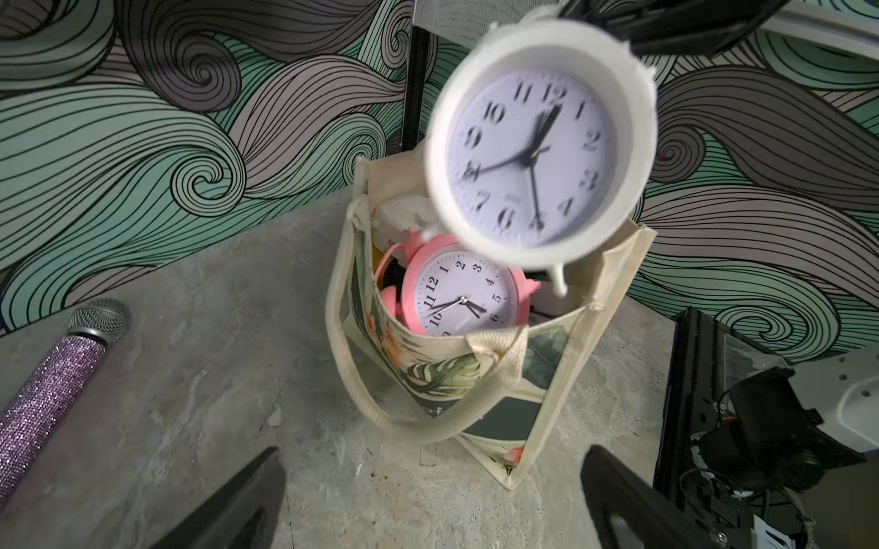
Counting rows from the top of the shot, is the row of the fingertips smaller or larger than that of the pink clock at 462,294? larger
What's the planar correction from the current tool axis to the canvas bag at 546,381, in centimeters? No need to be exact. 9 centimeters to the right / 8 centimeters down
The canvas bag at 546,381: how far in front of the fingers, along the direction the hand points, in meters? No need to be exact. roughly 0.12 meters
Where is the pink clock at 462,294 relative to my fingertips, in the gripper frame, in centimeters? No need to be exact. 2 centimeters to the right / 4 centimeters down / 16 centimeters forward
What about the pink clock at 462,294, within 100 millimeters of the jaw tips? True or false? false
